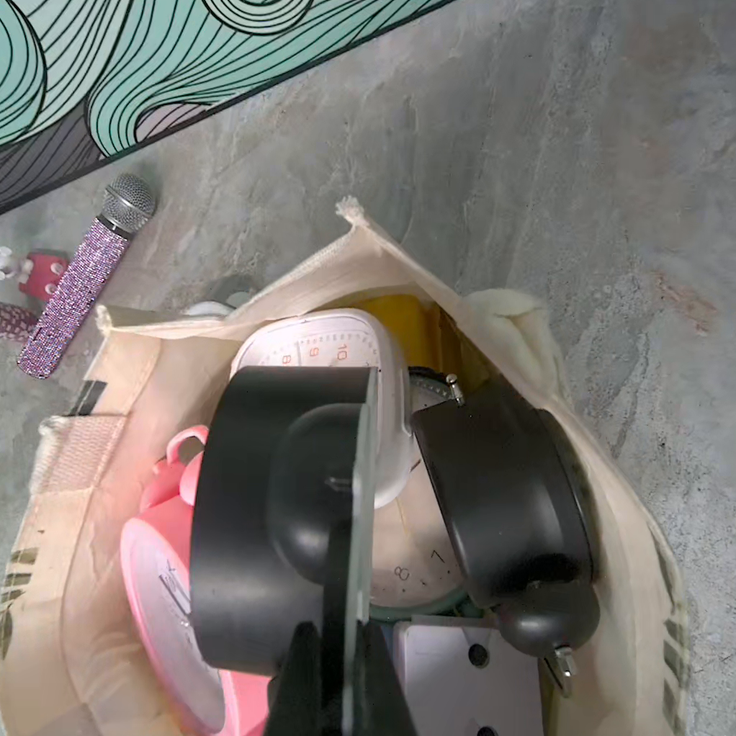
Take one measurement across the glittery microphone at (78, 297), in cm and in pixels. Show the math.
Actual size ≈ 24.7 cm
Edges: (38, 376), (140, 179)
Size in pixels = √((140 - 38)² + (376 - 179)²) = 222 px
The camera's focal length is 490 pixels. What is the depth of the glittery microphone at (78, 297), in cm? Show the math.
Distance = focal length × actual size / size in pixels = 490 × 24.7 / 222 = 54.5 cm
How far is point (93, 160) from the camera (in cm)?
63.3
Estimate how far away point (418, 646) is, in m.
0.22
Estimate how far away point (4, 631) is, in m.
0.22
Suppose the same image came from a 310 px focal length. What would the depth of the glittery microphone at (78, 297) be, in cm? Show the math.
Distance = focal length × actual size / size in pixels = 310 × 24.7 / 222 = 34.5 cm
